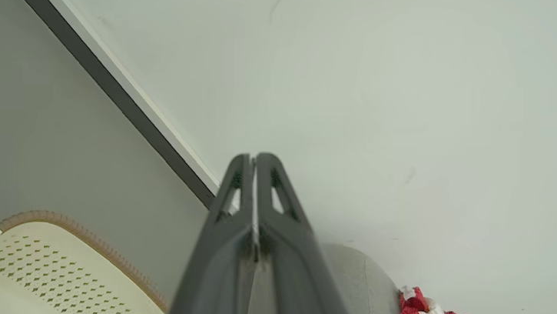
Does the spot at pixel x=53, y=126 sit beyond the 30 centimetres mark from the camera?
Yes.
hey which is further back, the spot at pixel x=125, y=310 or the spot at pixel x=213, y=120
The spot at pixel x=213, y=120.
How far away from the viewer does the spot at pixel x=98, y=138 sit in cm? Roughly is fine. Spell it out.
Sixty-six centimetres.
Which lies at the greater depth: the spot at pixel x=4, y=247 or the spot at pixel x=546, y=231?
The spot at pixel x=546, y=231.
